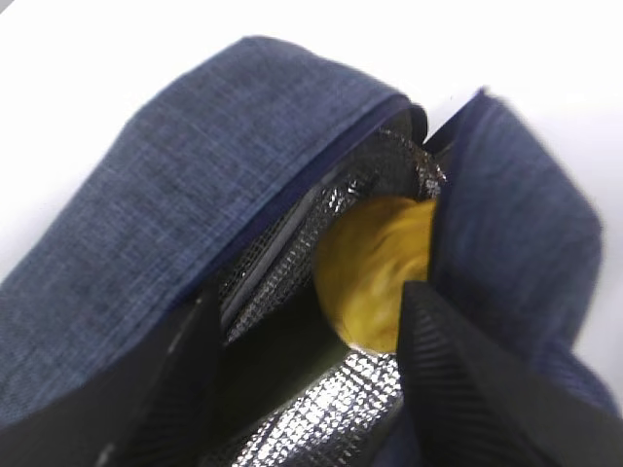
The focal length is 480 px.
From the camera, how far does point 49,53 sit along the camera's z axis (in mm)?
469

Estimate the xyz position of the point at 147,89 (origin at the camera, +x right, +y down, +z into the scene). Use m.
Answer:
(-0.143, -0.108, 0.413)

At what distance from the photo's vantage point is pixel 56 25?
479 millimetres

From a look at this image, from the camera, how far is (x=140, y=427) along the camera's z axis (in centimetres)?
6.6

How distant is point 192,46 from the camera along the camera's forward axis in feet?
1.363

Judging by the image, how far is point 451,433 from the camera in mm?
86

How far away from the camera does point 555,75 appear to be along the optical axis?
1.015 feet

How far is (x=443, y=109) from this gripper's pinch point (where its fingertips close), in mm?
244

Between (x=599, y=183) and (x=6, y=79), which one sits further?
(x=6, y=79)

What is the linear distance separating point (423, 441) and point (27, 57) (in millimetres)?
526

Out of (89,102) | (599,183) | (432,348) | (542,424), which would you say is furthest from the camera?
(89,102)

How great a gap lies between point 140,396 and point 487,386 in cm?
5.3

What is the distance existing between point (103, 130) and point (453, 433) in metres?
0.402

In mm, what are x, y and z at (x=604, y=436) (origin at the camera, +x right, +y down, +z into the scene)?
(37, 28, 61)

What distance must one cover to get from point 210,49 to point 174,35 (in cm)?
4.4

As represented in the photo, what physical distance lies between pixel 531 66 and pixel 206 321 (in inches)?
11.65

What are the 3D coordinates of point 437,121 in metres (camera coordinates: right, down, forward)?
(0.084, -0.065, 0.326)

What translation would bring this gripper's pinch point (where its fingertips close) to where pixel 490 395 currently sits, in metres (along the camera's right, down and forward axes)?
(0.028, 0.002, -0.049)

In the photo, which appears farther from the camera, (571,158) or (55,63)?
(55,63)

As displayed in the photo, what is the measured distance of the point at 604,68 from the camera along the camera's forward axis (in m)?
0.301

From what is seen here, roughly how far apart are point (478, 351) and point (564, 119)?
0.857 feet

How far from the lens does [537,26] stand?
0.324m

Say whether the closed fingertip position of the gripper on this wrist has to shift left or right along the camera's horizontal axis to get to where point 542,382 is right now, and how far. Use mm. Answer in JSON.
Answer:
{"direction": "right", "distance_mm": 38}

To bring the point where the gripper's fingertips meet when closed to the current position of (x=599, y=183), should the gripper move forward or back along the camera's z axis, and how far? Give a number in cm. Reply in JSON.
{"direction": "forward", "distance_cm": 15.9}

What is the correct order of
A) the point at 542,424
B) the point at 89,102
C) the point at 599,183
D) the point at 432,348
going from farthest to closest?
1. the point at 89,102
2. the point at 599,183
3. the point at 432,348
4. the point at 542,424

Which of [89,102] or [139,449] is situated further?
[89,102]

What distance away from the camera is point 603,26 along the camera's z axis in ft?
1.018
